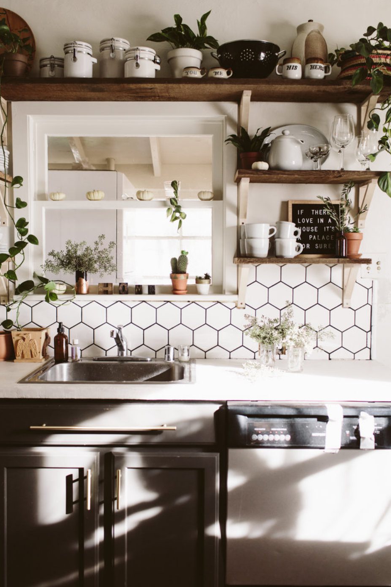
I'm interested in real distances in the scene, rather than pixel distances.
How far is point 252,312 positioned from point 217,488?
92cm

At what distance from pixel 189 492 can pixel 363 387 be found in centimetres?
80

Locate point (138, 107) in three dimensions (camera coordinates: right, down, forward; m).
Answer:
(-0.29, -0.94, 2.27)

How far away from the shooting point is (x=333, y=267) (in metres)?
2.34

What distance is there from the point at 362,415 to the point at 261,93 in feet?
4.98

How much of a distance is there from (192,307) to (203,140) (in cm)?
88

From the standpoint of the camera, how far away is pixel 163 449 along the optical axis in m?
1.76

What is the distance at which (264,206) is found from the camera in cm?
232

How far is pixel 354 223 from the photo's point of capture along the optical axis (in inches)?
90.8

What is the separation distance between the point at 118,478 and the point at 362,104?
80.6 inches

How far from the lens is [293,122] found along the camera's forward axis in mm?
2298

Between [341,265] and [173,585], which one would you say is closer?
[173,585]

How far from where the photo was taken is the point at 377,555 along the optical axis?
1762 millimetres

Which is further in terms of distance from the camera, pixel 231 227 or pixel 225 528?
pixel 231 227

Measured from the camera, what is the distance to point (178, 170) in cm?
236

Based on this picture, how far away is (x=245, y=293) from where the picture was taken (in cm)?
233

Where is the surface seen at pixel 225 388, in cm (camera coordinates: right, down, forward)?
(12, 37, 179)

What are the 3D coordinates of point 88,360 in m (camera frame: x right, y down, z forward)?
(-0.54, 0.34, 2.27)

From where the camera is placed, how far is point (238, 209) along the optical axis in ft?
7.38

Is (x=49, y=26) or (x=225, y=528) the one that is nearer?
(x=225, y=528)

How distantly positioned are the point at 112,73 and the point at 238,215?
2.98ft
